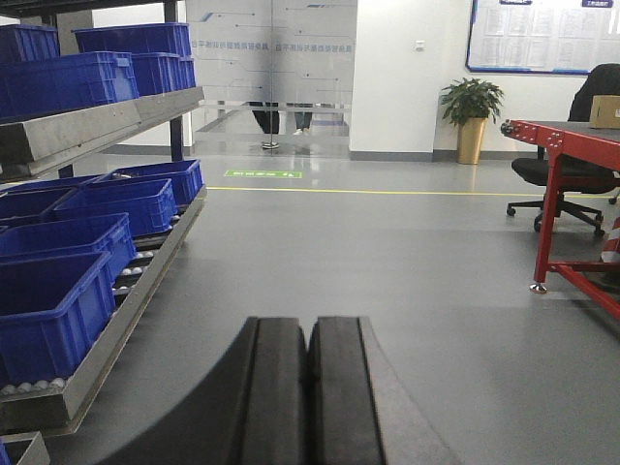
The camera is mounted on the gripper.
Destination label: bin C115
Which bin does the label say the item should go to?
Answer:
Bin C115
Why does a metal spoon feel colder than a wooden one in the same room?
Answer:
Metal conducts heat away from your hand faster than wood does.
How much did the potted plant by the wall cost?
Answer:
I can't tell what the plant cost from the photo.
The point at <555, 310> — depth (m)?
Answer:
2.08
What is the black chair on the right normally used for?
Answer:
It is normally used for sitting on, such as while working at a table.
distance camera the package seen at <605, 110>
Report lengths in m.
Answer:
2.17
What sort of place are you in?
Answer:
An indoor industrial or warehouse-like space
